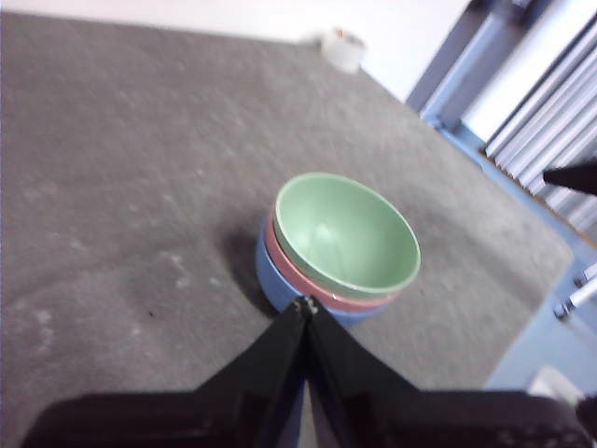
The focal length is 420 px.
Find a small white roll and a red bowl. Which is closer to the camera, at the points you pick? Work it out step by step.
Small white roll: pixel (341, 50), depth ≈ 105.3 cm
Red bowl: pixel (286, 264), depth ≈ 35.9 cm
Depths: 35.9 < 105.3
Closer: red bowl
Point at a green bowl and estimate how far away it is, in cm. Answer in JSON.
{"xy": [346, 232], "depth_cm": 48.7}
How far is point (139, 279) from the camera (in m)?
0.40
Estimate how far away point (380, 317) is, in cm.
50.5
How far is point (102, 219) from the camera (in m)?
0.43
